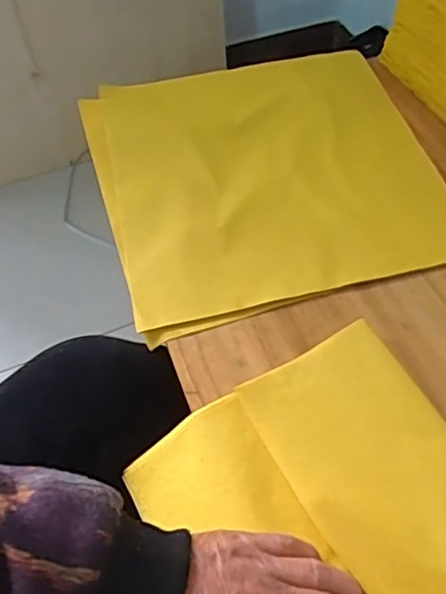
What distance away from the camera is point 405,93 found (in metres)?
0.638

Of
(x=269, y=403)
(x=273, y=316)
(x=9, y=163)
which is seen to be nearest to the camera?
(x=269, y=403)

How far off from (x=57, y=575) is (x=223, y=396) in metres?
0.171

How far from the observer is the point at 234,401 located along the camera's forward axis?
433 millimetres

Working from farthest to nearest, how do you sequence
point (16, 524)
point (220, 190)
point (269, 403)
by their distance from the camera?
point (220, 190) > point (269, 403) > point (16, 524)

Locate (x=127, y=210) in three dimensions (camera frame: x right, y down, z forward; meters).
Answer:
(-0.085, -0.078, 0.547)

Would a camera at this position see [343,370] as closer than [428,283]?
Yes

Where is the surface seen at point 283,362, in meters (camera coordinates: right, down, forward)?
(0.045, 0.048, 0.449)

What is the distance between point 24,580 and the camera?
29.5 cm

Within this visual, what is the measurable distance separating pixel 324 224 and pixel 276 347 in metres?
0.129

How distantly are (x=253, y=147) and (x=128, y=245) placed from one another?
0.158 metres

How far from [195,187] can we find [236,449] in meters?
0.246

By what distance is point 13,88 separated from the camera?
105.3cm

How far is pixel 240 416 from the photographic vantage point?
1.400 feet

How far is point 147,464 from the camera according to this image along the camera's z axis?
43.3 cm

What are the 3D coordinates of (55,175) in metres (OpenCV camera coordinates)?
(-0.317, -0.234, 1.173)

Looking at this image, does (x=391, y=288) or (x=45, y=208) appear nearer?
(x=391, y=288)

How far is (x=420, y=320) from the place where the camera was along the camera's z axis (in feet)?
1.541

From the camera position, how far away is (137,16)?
1.048 m

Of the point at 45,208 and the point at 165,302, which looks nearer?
the point at 165,302

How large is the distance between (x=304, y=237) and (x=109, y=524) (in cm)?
28.7

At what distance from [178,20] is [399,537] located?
99.2 centimetres

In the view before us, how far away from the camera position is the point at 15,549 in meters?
0.296
